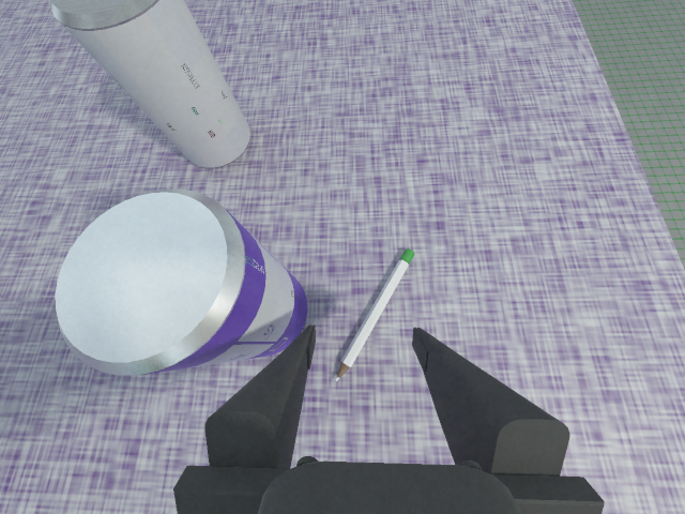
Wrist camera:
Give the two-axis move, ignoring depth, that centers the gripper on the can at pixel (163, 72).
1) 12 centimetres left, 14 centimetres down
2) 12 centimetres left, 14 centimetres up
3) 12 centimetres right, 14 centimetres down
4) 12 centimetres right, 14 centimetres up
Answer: 2
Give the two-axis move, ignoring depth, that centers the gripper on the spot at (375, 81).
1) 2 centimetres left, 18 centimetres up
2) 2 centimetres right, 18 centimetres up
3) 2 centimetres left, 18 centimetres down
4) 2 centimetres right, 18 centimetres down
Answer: 2
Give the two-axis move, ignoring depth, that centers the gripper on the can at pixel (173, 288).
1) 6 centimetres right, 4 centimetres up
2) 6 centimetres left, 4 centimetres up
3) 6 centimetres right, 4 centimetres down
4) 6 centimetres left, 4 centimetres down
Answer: 2
